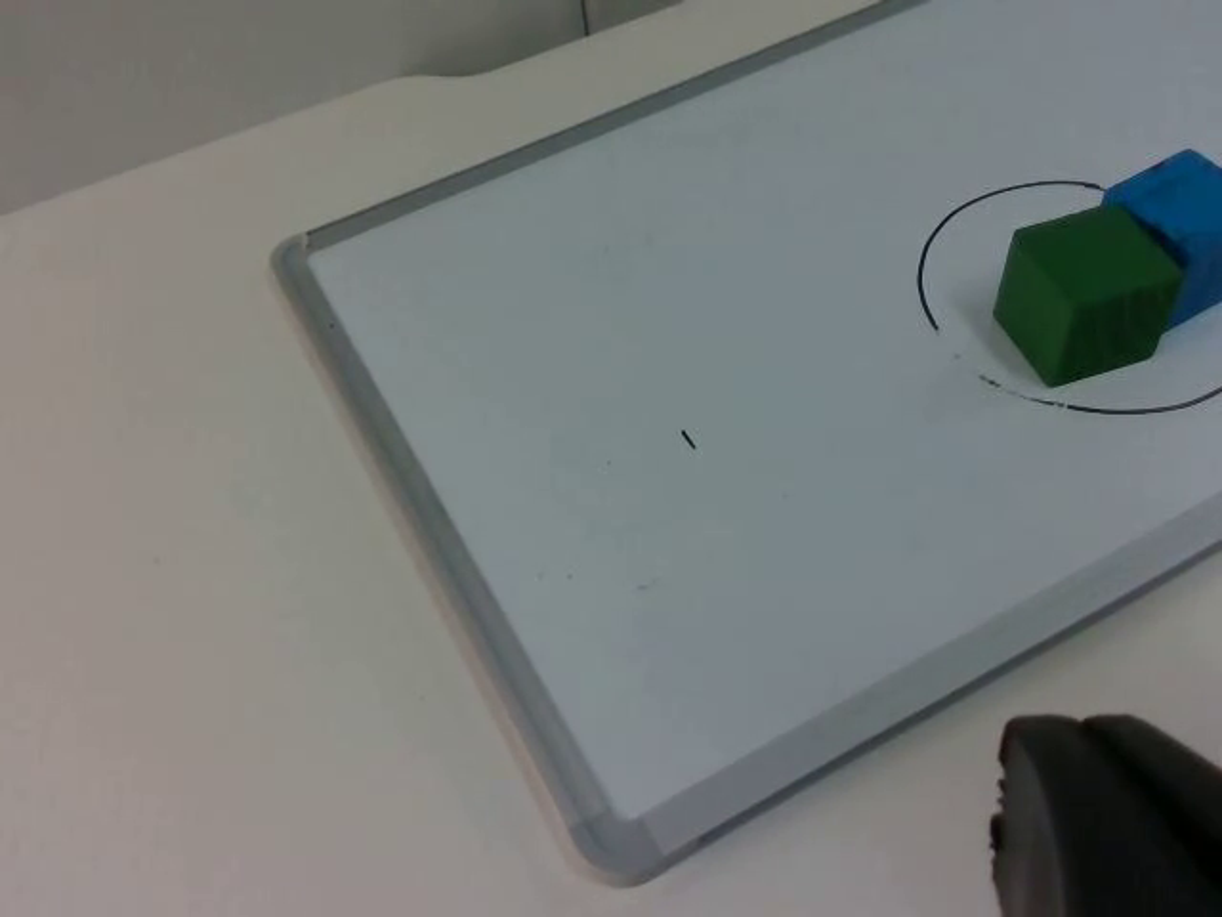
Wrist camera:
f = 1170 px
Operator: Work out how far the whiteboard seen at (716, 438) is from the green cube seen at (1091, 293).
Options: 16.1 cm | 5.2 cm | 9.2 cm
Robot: 16.1 cm
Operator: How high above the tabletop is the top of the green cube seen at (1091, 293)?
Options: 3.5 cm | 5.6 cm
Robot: 5.6 cm
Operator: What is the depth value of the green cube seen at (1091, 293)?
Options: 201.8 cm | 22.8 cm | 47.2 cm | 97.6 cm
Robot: 47.2 cm
